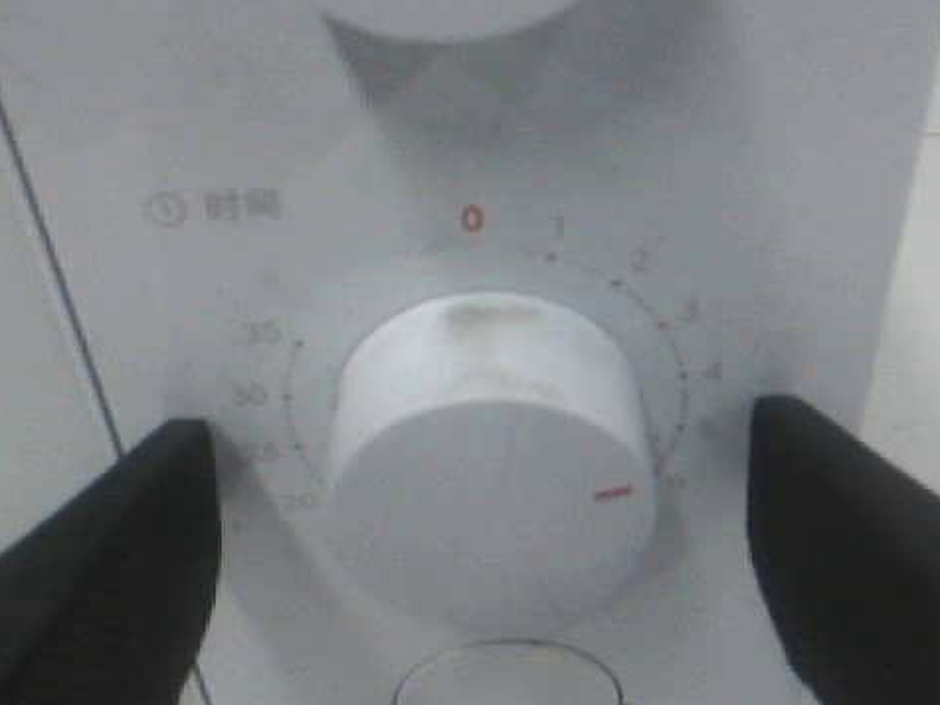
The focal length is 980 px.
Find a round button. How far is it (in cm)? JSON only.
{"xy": [493, 478], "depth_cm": 10.4}
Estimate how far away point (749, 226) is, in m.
0.107
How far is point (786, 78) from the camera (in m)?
0.098
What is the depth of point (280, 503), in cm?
12.9
